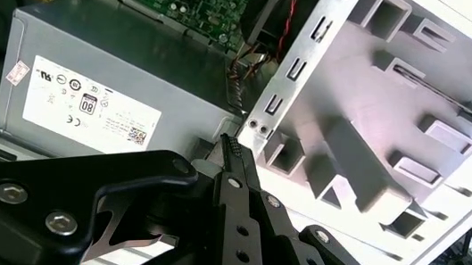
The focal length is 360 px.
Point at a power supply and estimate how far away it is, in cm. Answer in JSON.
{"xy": [54, 44], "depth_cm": 19.4}
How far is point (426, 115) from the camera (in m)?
0.363
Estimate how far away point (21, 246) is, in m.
0.070
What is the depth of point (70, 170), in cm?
9.1
